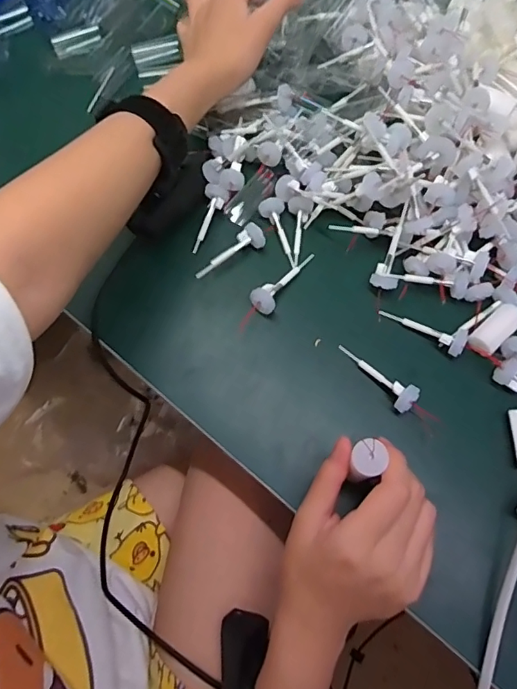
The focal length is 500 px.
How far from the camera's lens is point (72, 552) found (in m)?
0.44

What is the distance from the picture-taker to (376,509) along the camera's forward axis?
28.0 centimetres

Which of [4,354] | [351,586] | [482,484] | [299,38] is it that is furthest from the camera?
[299,38]

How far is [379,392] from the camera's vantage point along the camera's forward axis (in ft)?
1.20

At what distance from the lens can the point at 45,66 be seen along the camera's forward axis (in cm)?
50.7

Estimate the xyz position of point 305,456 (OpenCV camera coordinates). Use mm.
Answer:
(32, 78, 347)

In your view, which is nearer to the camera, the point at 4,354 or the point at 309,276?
the point at 4,354

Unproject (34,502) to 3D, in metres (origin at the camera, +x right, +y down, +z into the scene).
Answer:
(-0.465, 0.329, 1.035)

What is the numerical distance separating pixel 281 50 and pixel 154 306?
0.27m

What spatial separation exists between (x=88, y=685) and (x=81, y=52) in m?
0.58

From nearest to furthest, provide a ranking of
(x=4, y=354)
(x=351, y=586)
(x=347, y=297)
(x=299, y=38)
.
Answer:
(x=4, y=354)
(x=351, y=586)
(x=347, y=297)
(x=299, y=38)

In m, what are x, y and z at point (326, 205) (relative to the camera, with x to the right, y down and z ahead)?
(0.056, -0.114, 0.410)

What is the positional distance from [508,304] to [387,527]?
196 mm

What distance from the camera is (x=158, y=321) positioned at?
0.39 metres

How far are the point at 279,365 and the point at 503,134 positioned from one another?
11.00 inches

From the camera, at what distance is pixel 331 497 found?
12.01 inches

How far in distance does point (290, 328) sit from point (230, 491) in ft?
0.51

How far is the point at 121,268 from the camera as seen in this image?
1.285 ft

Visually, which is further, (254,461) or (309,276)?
(309,276)

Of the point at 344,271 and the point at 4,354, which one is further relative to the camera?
the point at 344,271

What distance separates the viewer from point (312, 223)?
409 millimetres

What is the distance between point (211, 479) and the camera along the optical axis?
1.455ft

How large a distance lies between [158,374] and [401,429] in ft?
0.60
